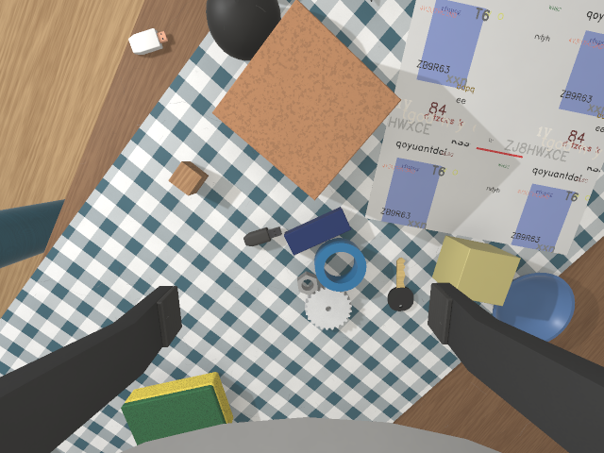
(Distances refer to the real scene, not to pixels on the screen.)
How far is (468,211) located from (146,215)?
0.315 m

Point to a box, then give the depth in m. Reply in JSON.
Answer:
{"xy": [306, 101], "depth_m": 0.207}

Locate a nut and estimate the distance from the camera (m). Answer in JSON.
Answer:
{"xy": [304, 288], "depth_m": 0.306}

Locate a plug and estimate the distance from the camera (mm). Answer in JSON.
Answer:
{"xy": [261, 236], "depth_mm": 289}

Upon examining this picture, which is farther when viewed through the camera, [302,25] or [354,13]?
[354,13]

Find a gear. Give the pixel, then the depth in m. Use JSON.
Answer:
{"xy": [327, 308], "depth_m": 0.315}

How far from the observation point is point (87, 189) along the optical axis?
11.49 inches

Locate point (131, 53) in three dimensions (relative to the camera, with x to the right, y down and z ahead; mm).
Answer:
(-150, -153, 266)

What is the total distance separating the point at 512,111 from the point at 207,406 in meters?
0.413

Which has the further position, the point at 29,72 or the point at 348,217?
the point at 29,72

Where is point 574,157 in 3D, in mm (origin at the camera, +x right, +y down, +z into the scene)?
(256, -65, 284)

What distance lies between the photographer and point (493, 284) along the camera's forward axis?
263 millimetres

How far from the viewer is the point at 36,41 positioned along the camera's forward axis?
891 millimetres

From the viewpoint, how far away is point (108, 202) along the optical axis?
0.292m

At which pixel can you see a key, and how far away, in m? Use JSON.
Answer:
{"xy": [400, 291], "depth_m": 0.310}

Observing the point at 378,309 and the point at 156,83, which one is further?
the point at 378,309

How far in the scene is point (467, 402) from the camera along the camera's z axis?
1.137 ft

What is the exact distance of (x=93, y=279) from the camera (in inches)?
12.19

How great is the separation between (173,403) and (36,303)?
0.177 meters

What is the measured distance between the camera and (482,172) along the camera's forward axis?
28.7cm

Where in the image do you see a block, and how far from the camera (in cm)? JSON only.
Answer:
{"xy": [317, 230], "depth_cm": 28.2}

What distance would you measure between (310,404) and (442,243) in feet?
0.755

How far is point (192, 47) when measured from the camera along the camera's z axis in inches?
10.44
